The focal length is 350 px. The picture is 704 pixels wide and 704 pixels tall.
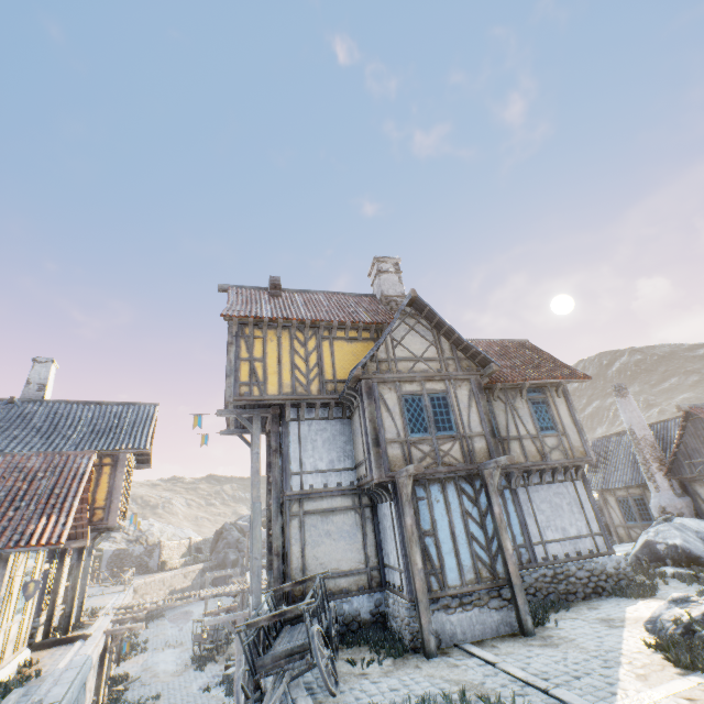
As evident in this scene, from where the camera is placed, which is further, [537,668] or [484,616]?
[484,616]

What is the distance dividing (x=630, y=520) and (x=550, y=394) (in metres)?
12.2

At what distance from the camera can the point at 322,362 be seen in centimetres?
1294

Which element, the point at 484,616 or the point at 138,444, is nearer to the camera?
the point at 484,616

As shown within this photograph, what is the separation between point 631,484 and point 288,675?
20.2 meters

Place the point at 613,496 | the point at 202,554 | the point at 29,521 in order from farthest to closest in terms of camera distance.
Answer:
the point at 202,554, the point at 613,496, the point at 29,521

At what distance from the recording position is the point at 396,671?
7.61 m

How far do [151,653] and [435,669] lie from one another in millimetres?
24438

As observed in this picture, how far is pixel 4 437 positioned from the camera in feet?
49.2

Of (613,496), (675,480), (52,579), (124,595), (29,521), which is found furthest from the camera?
(124,595)

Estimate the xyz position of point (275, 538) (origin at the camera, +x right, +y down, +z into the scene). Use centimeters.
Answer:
(-234, 570, 1077)

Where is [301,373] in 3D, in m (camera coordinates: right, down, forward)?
(-1.78, 0.76, 12.52)

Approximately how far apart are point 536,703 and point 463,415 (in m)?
6.66

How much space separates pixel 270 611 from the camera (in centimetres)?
888

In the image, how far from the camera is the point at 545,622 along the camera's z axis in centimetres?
920

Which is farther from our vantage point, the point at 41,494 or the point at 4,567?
the point at 41,494

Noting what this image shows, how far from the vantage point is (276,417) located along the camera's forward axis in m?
12.4

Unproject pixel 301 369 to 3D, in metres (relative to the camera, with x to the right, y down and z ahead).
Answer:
(-1.80, 0.61, 12.63)

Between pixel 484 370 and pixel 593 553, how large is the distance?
7.13m

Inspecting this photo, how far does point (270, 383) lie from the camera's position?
12.1 metres

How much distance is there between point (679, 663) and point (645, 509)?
15921 mm

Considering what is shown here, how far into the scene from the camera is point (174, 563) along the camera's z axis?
41906 millimetres

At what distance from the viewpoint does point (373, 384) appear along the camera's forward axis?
11109 millimetres
